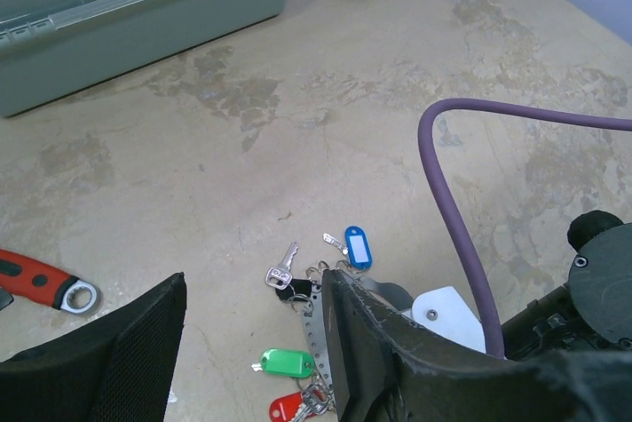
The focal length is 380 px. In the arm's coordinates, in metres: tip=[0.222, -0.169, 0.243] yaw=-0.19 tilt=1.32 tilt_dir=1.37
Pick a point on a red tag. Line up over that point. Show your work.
Red tag: at (288, 404)
Going straight down, the gripper lands at: (262, 353)
Offset right in the image ≈ 0.023 m
Offset up in the image ≈ -0.042 m
Image right, in the arm's axes = (cos(yaw), sin(yaw)) = (cos(-0.19), sin(-0.19)) = (0.982, -0.189)
Image up, in the arm's axes = (-sin(yaw), cos(yaw)) = (0.189, 0.982)
Move = offset right × image right + offset up × image up = 0.023 × (0.982, -0.189) + (-0.042) × (0.189, 0.982) = (0.015, -0.046) m
New position = tip + move = (0.222, -0.169) + (0.015, -0.046) = (0.237, -0.215) m
Length of the move = √(0.015² + (-0.046)²) = 0.048 m
Lined up before the move (within 0.02 m)? 0.048 ≥ 0.02, so no
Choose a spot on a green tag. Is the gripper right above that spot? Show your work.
Green tag: at (291, 363)
Going straight down, the gripper lands at: (262, 353)
Offset right in the image ≈ 0.026 m
Offset up in the image ≈ -0.009 m
Image right, in the arm's axes = (cos(yaw), sin(yaw)) = (cos(-0.19), sin(-0.19)) = (0.982, -0.189)
Image up, in the arm's axes = (-sin(yaw), cos(yaw)) = (0.189, 0.982)
Move = offset right × image right + offset up × image up = 0.026 × (0.982, -0.189) + (-0.009) × (0.189, 0.982) = (0.024, -0.014) m
New position = tip + move = (0.222, -0.169) + (0.024, -0.014) = (0.246, -0.183) m
Length of the move = √(0.024² + (-0.014)²) = 0.028 m
Lined up (within 0.02 m)? 0.028 ≥ 0.02, so no
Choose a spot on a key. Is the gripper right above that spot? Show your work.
Key: at (278, 275)
Going straight down, the gripper lands at: (262, 353)
Offset right in the image ≈ 0.014 m
Offset up in the image ≈ 0.073 m
Image right, in the arm's axes = (cos(yaw), sin(yaw)) = (cos(-0.19), sin(-0.19)) = (0.982, -0.189)
Image up, in the arm's axes = (-sin(yaw), cos(yaw)) = (0.189, 0.982)
Move = offset right × image right + offset up × image up = 0.014 × (0.982, -0.189) + 0.073 × (0.189, 0.982) = (0.028, 0.069) m
New position = tip + move = (0.222, -0.169) + (0.028, 0.069) = (0.250, -0.100) m
Length of the move = √(0.028² + 0.069²) = 0.074 m
Lined up (within 0.02 m)? 0.074 ≥ 0.02, so no
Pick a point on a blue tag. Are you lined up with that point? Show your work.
Blue tag: at (359, 252)
Going straight down, the gripper lands at: (262, 353)
Offset right in the image ≈ 0.097 m
Offset up in the image ≈ 0.096 m
Image right, in the arm's axes = (cos(yaw), sin(yaw)) = (cos(-0.19), sin(-0.19)) = (0.982, -0.189)
Image up, in the arm's axes = (-sin(yaw), cos(yaw)) = (0.189, 0.982)
Move = offset right × image right + offset up × image up = 0.097 × (0.982, -0.189) + 0.096 × (0.189, 0.982) = (0.113, 0.076) m
New position = tip + move = (0.222, -0.169) + (0.113, 0.076) = (0.335, -0.093) m
Length of the move = √(0.113² + 0.076²) = 0.136 m
Lined up (within 0.02 m)? 0.136 ≥ 0.02, so no
